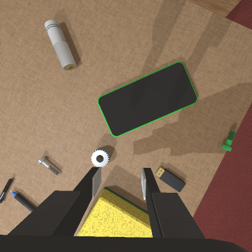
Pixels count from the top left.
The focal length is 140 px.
### From where this photo was taken, how far away is the phone near (147, 99) in meters?
The range from the camera to the phone near (147, 99) is 0.216 m.

### Compute the depth of the bolt near (47, 165) in camera coordinates. Measure in meters.
The bolt near (47, 165) is at a depth of 0.236 m.

### i need the depth for the surface at (155, 153)
Measure in meters.
The range from the camera to the surface at (155, 153) is 0.230 m.

### Camera distance of the plug near (171, 179) in meters?
The distance from the camera to the plug near (171, 179) is 0.223 m.

### I want to know how far the gear near (98, 159) is from the camera. Measure in meters.
The gear near (98, 159) is at a depth of 0.227 m.

### From the camera, how far is the sponge near (116, 218) in meters?
The estimated depth of the sponge near (116, 218) from the camera is 0.209 m.

### Is it the battery near (60, 44) or the surface at (221, 12) that's farther from the camera?
Between the surface at (221, 12) and the battery near (60, 44), the one that lies farther from the camera is the surface at (221, 12).

### If I'm looking through this camera, how far away is the surface at (33, 47) in meters?
The surface at (33, 47) has a depth from the camera of 0.231 m.

